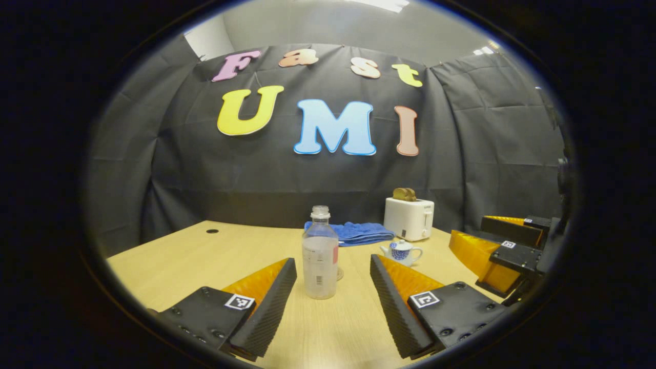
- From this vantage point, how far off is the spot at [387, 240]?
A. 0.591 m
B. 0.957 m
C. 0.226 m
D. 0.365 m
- A.
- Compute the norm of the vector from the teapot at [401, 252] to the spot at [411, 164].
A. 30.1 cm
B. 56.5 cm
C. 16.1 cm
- B.
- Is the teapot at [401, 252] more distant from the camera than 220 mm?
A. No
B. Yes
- B.
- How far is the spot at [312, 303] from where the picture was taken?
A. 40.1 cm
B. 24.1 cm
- B.
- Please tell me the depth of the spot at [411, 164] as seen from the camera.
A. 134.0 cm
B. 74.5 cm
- B.
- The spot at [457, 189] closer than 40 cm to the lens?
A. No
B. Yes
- A.
